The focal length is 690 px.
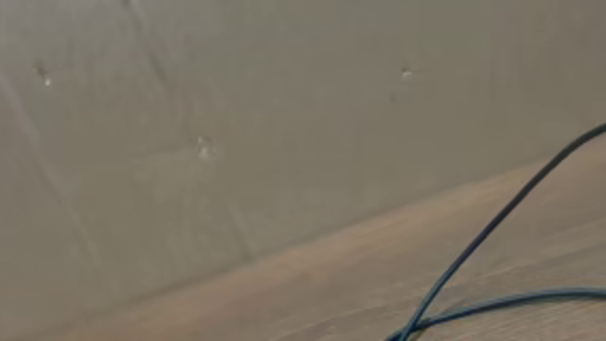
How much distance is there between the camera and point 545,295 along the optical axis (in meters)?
0.42

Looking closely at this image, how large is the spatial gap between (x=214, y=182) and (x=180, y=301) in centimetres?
11.5

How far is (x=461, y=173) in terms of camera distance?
61.7 cm

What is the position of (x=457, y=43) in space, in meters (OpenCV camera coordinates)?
(0.128, -0.103, 0.581)

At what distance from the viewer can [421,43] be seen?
58.4cm

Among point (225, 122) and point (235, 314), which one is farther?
point (225, 122)

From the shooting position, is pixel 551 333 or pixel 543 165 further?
pixel 543 165

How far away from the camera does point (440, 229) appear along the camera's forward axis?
0.56 metres

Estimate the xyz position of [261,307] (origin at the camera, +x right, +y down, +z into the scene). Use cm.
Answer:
(-3.4, 11.3, 56.3)

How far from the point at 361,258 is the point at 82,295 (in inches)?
11.90

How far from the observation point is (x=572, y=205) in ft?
1.66

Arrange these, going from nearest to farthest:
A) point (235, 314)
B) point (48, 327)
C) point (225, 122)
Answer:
1. point (235, 314)
2. point (225, 122)
3. point (48, 327)

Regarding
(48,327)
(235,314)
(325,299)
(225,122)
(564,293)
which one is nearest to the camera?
(564,293)

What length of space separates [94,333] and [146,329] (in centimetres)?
7.0

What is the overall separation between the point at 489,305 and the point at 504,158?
8.15 inches

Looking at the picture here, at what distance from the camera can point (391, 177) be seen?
624 mm

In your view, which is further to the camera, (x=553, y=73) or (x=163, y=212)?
(x=163, y=212)

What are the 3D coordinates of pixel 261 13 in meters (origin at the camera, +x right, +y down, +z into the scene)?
(-0.033, -0.127, 0.587)

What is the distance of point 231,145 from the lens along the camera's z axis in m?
0.63

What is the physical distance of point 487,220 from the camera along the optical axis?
54.0 cm

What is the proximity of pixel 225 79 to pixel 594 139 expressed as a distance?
322mm

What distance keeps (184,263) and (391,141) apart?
23.1 centimetres

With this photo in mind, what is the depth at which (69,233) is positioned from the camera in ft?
2.20
